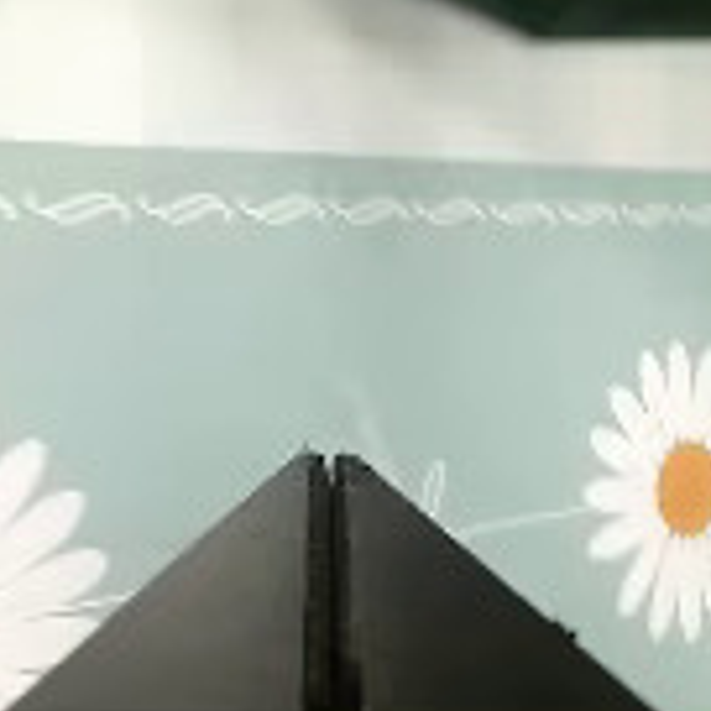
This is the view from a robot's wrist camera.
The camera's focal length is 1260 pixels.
Estimate the depth separation of the point at <525, 60> relative to the point at <164, 264>. [millimetres]
84 mm
how far away is the point at <666, 258> from the point at <269, 227>
[millimetres]
183 mm
I need to know which is nearer the camera, the point at <562, 415> or the point at <269, 227>.
the point at <269, 227>
Say the depth of the point at <562, 504>. [millimetres]
462 mm
Estimate depth: the point at <666, 258>. [millimetres]
497 mm
Report the depth value at the point at <206, 237>. [millimetres]
379 mm
